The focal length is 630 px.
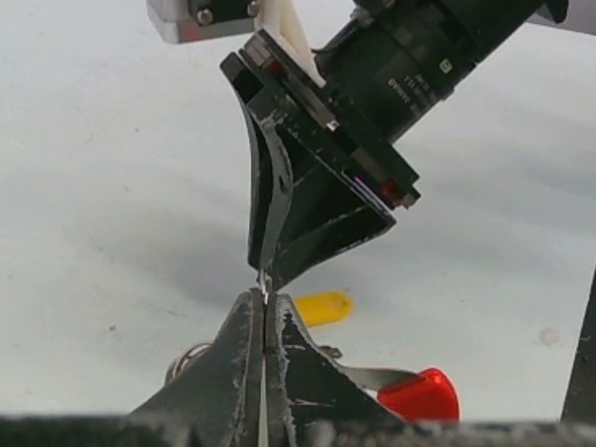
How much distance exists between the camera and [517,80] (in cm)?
59.2

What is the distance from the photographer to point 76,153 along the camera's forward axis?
1.659ft

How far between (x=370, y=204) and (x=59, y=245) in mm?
228

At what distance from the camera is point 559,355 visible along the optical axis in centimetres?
36.5

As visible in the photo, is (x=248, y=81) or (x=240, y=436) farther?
(x=248, y=81)

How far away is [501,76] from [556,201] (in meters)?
0.178

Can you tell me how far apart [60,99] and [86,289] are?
0.244m

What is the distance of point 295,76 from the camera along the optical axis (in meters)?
0.262

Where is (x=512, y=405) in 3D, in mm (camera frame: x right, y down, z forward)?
(114, 97, 340)

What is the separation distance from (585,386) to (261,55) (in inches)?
10.04

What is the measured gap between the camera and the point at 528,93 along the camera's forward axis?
1.887 feet

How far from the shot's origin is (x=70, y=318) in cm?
38.0

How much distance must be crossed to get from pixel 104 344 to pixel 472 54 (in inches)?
9.99

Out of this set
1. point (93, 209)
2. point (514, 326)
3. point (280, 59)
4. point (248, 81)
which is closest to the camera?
point (280, 59)

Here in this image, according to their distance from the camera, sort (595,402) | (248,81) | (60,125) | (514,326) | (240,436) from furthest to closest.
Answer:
(60,125)
(514,326)
(595,402)
(248,81)
(240,436)

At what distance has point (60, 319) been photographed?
0.379m

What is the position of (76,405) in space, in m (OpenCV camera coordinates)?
(-0.119, 0.098, 0.335)

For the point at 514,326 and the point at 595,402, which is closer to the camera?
the point at 595,402

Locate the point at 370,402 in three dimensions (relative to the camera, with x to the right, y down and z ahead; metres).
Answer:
(0.010, 0.025, 0.087)

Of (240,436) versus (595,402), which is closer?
(240,436)

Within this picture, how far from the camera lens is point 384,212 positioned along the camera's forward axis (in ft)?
1.049

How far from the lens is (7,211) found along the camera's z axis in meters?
0.452

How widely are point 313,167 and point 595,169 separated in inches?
11.74
